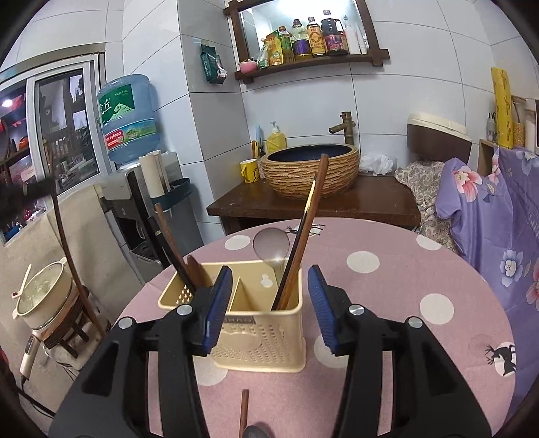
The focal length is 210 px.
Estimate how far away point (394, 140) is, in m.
0.798
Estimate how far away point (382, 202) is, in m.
0.595
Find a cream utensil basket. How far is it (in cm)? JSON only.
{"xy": [257, 338], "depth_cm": 17.5}
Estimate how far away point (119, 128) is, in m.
0.606
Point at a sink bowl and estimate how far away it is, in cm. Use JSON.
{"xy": [290, 169], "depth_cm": 63.4}
